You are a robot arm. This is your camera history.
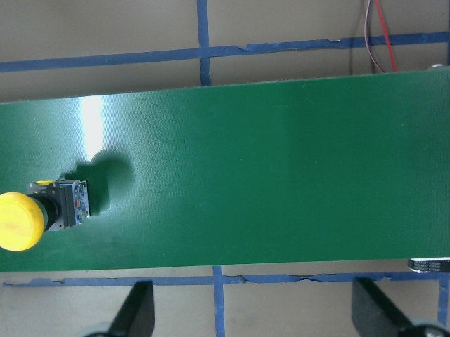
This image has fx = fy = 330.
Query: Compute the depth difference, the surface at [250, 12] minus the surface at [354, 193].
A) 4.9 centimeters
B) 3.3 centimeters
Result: A)
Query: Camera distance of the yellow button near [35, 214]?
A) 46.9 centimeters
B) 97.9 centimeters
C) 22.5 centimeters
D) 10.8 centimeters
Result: C)
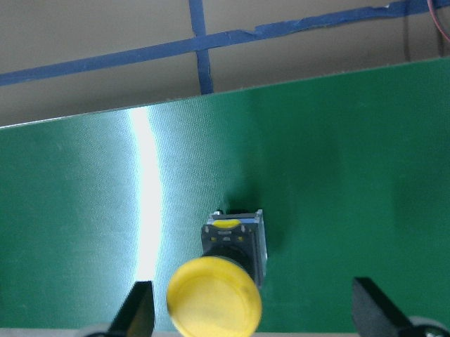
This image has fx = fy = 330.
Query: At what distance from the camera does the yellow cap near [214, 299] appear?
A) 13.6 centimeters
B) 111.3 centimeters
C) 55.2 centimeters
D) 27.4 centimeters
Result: A)
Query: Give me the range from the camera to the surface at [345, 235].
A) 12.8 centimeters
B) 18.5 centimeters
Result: B)
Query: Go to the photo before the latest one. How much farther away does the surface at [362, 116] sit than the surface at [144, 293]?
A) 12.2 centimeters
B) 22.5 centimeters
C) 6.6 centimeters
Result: A)
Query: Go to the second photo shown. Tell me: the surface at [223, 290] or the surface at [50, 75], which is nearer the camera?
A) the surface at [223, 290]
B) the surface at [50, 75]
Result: A)
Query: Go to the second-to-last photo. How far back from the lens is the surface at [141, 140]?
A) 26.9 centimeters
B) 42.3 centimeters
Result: A)
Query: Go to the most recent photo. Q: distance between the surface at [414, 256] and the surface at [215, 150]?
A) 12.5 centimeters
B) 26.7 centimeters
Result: A)
